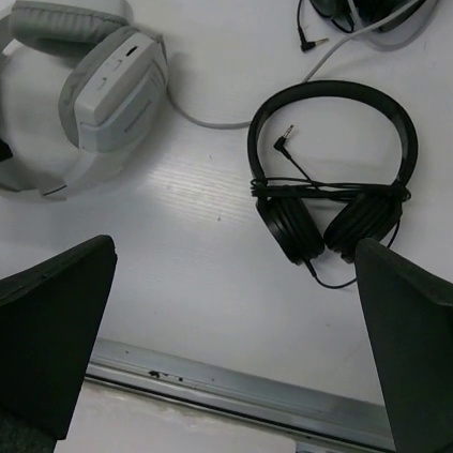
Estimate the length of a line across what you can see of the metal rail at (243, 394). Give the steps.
Actual size: about 4.2 cm
Edges: (238, 419), (248, 375)
Size in the image = sqrt((248 - 238)^2 + (419 - 375)^2) = 45 px
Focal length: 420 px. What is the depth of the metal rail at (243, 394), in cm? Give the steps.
Depth = focal length * actual size / size in the image = 420 * 4.2 / 45 = 39.2 cm
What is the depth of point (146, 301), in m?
0.408
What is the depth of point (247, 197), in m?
0.408
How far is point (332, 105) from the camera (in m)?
0.408
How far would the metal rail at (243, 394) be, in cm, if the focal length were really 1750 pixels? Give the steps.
Depth = focal length * actual size / size in the image = 1750 * 4.2 / 45 = 163.3 cm
